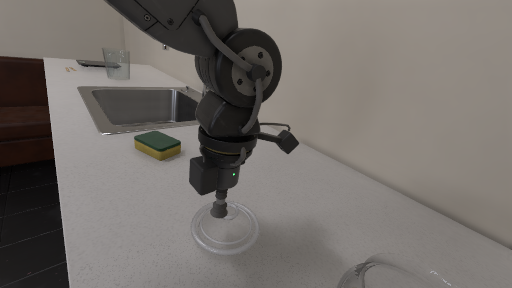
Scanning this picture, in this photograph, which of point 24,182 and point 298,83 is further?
point 24,182

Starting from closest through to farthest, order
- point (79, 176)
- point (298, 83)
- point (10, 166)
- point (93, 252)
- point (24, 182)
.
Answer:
point (93, 252) → point (79, 176) → point (298, 83) → point (24, 182) → point (10, 166)

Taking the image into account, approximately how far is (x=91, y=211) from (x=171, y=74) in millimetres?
1310

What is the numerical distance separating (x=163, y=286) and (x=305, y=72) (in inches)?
25.51

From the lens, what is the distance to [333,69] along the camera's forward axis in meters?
0.615

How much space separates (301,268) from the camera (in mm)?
300

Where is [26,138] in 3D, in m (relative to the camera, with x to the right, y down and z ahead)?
(-1.743, -0.042, 1.613)

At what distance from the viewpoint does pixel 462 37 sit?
1.362 ft

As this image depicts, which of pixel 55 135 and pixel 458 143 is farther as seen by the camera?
pixel 55 135

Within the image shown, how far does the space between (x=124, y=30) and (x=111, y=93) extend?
1626 millimetres

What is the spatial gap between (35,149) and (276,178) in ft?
7.022

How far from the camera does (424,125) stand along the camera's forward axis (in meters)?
0.481

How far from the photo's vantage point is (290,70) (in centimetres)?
72.6

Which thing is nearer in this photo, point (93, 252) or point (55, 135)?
point (93, 252)

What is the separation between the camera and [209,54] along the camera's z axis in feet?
0.583

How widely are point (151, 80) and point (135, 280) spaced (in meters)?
1.211

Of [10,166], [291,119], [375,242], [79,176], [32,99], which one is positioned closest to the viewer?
[375,242]

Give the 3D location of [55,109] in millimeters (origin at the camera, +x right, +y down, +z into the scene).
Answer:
(-615, -106, 651)

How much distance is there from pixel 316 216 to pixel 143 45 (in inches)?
78.16

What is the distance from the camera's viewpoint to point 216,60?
177mm

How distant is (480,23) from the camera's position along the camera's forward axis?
39.5 cm

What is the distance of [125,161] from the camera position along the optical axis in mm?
464

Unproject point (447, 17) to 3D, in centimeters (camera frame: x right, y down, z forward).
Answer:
(38.4, -25.4, 42.6)
